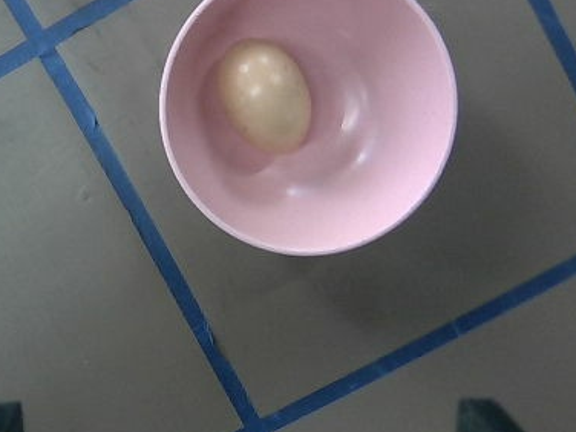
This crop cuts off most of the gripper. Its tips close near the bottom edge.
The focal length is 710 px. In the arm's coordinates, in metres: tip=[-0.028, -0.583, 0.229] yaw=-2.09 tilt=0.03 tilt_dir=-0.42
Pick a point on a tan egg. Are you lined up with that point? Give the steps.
Tan egg: at (262, 85)
Spot straight below the gripper: (205, 239)
Offset right in the image ≈ 0.027 m
Offset up in the image ≈ 0.081 m
Image right, in the arm's axes = (cos(yaw), sin(yaw)) = (cos(-2.09), sin(-2.09)) = (-0.496, -0.868)
Image up, in the arm's axes = (-sin(yaw), cos(yaw)) = (0.868, -0.496)
Move = offset right × image right + offset up × image up = 0.027 × (-0.496, -0.868) + 0.081 × (0.868, -0.496) = (0.057, -0.064) m
New position = tip + move = (-0.028, -0.583) + (0.057, -0.064) = (0.029, -0.647) m
Length of the move = √(0.057² + (-0.064)²) = 0.086 m
Lined up (within 0.02 m)? 0.086 ≥ 0.02, so no
